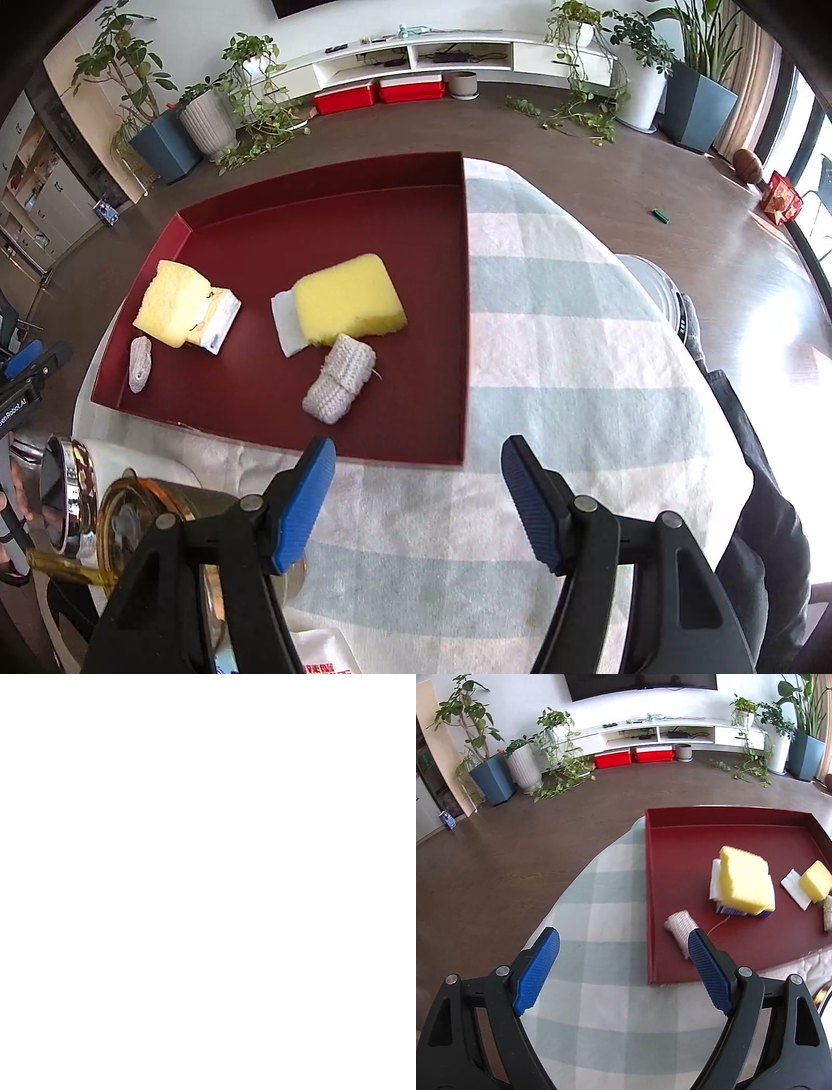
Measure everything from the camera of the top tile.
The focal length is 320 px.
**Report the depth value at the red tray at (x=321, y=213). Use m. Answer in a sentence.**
In camera coordinates, the red tray at (x=321, y=213) has a depth of 0.278 meters.

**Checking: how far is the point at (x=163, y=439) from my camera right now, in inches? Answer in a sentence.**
The depth of the point at (x=163, y=439) is 8.1 inches.

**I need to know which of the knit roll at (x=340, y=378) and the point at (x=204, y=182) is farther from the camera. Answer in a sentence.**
Given the knit roll at (x=340, y=378) and the point at (x=204, y=182), the farther one from the lens is the point at (x=204, y=182).

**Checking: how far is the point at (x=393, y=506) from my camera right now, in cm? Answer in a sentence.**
The range from the camera to the point at (x=393, y=506) is 16.9 centimeters.

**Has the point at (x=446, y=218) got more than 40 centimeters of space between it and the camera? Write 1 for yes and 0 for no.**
0

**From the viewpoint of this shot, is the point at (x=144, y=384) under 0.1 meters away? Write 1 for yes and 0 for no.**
0

